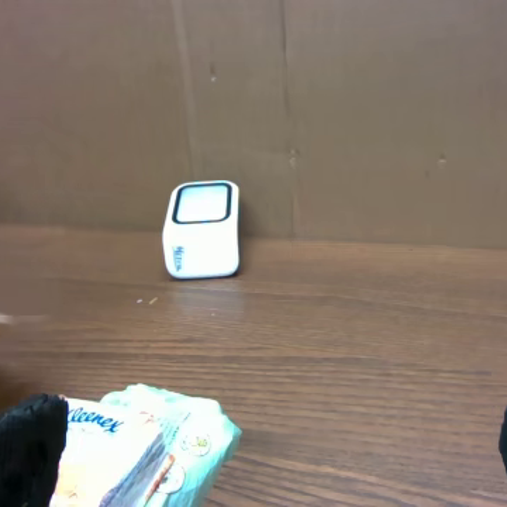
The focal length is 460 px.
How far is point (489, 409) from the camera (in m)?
0.341
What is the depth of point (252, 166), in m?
0.636
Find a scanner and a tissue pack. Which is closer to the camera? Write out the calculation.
Scanner: pixel (203, 230), depth ~ 54.2 cm
Tissue pack: pixel (142, 444), depth ~ 16.8 cm
Comparison: 16.8 < 54.2
Closer: tissue pack
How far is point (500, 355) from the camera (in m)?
0.396
